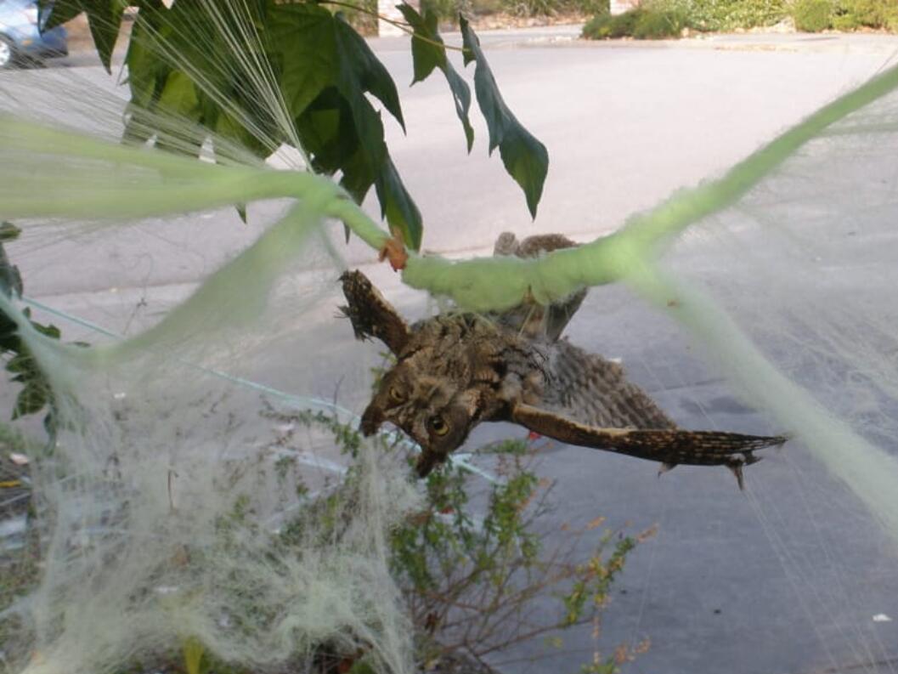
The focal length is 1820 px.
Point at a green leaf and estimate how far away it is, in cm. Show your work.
Location: (505, 126)
Opposite edges: (460, 18), (534, 216)
Size in the image = √((534 - 460)² + (216 - 18)²) = 211 px
Actual size ≈ 12.0 cm
Distance = focal length × actual size / size in the image = 1820 × 12.0 / 211 = 103.5 cm
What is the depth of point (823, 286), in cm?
69.4
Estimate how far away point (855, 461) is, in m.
0.675
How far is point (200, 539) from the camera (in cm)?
107.1
